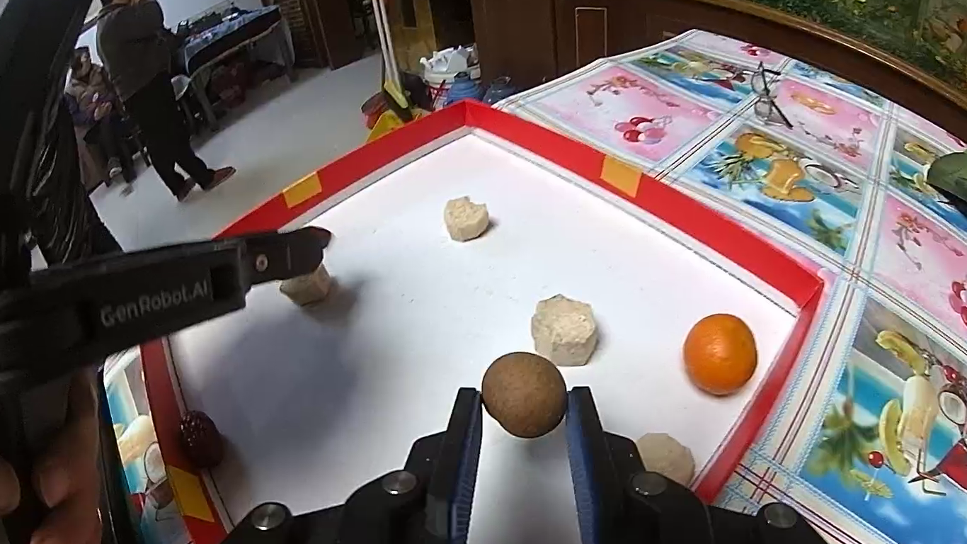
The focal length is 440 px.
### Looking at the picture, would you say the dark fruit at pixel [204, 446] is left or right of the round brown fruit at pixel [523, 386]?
Left.

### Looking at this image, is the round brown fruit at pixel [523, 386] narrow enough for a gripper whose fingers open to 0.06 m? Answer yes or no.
Yes.

